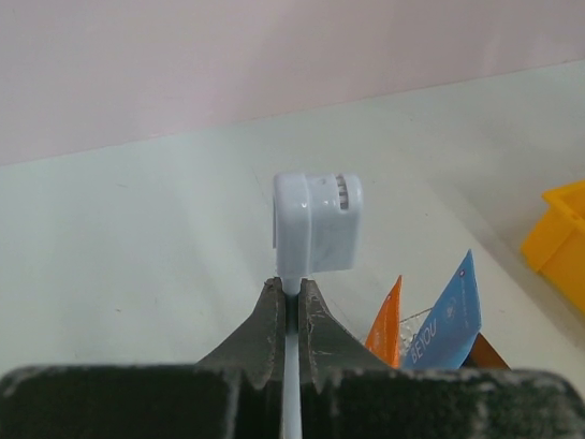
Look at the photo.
[request] From the camera, how far is the spot at 319,305? Answer in centimeters. Digits only.
[reply] 12.5
[request] depth of the spot at 263,96
Answer in centimeters. Digits only.
[reply] 55.3
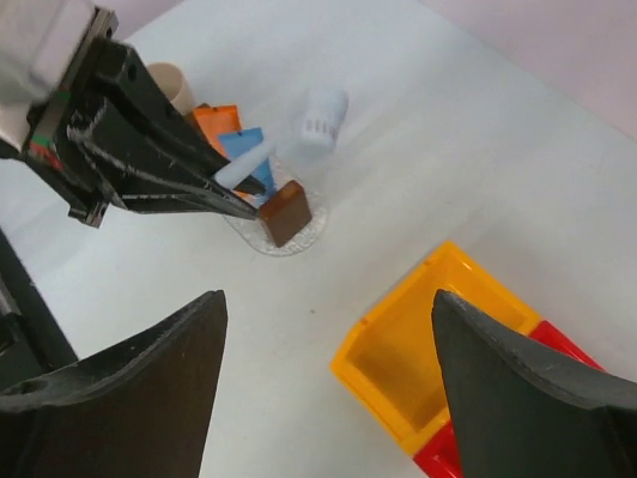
[request] From the camera, how far is the spot at 502,308? Answer in centimeters. Digits only.
[reply] 46.7
[request] depth of the spot at 49,250
Answer in centimeters. Digits only.
[reply] 63.9
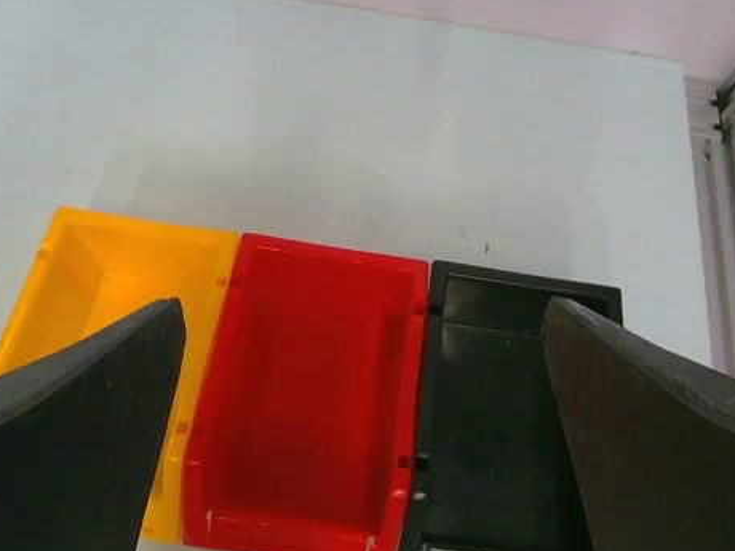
[request] From the camera, how far is the spot at 454,524? Answer in centimeters. Digits only.
[reply] 39.6
[request] depth of the spot at 480,326
Answer in centimeters. Digits only.
[reply] 44.6
